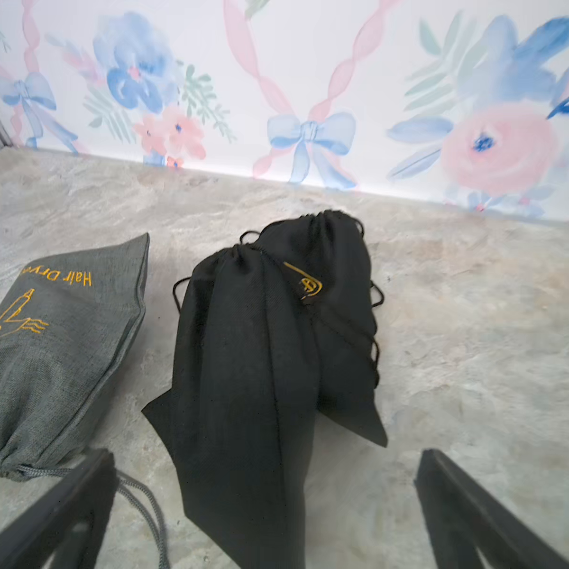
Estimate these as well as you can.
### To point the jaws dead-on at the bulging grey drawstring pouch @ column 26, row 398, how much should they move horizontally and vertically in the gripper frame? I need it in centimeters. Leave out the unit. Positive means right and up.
(-22.2, -12.7)

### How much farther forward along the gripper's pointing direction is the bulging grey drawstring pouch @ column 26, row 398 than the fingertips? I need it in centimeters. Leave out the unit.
15.1

